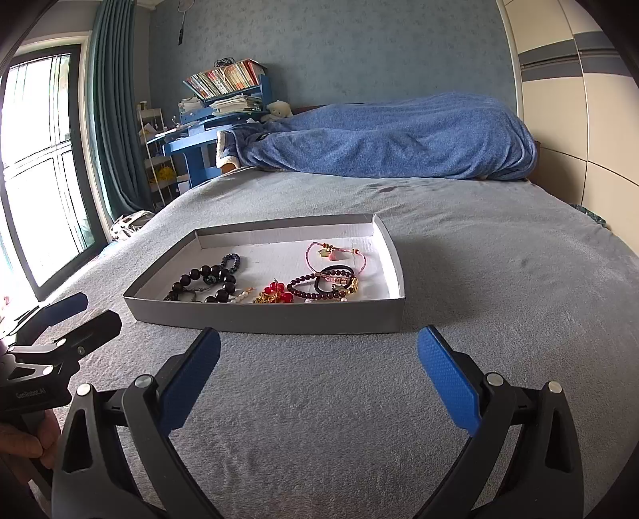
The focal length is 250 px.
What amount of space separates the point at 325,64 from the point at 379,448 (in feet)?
6.415

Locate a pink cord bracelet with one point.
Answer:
(338, 253)

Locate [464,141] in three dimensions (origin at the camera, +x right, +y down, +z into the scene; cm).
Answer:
(55.6, -45.3, 71.7)

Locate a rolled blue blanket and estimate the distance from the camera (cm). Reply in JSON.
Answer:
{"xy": [391, 139], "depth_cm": 83.9}

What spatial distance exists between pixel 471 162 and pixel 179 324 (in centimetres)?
95.6

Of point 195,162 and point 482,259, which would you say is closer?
point 482,259

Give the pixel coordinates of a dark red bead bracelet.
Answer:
(315, 289)

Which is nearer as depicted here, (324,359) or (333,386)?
(333,386)

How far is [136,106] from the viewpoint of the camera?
1.381 metres

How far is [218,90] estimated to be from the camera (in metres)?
1.368

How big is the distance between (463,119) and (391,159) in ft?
1.232

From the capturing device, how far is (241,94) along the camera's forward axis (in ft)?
4.554

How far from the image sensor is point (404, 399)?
0.458ft

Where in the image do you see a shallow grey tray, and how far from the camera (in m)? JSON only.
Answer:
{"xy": [263, 319], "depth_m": 0.198}

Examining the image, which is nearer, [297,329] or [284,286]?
[297,329]

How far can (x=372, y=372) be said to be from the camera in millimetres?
164

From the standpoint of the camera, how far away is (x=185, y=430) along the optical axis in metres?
0.124

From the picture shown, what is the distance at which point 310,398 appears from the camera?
0.493 ft

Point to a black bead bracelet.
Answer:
[203,281]

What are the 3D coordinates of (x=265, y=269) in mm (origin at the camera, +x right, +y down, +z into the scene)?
(-64, 10, 308)

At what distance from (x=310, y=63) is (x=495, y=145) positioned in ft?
4.640

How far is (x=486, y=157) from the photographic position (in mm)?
671
